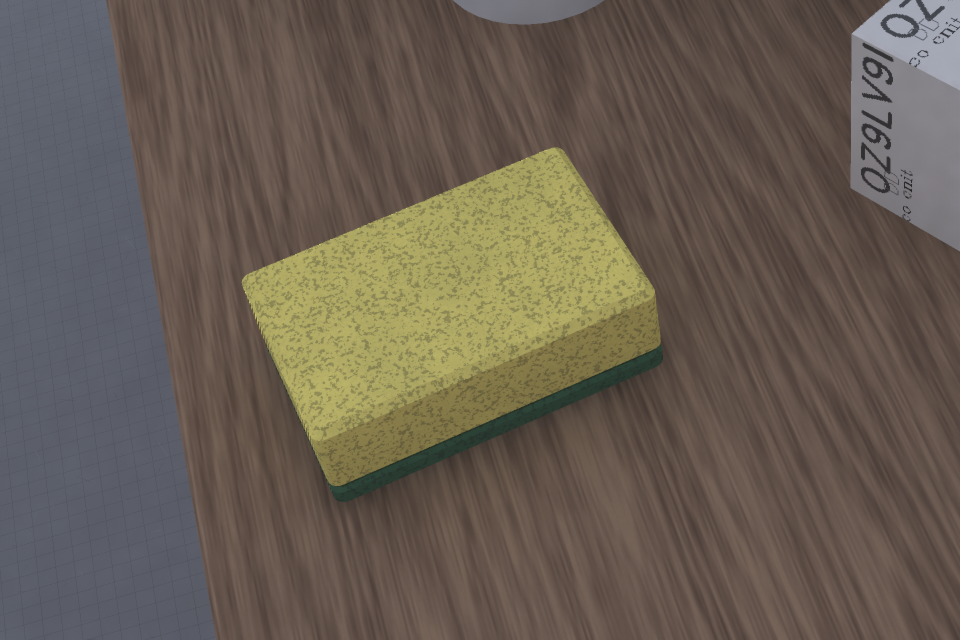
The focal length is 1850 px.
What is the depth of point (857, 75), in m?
0.443
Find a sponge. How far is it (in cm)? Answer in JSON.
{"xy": [454, 321], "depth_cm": 43.2}
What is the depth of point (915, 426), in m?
0.429
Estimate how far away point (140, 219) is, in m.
1.419
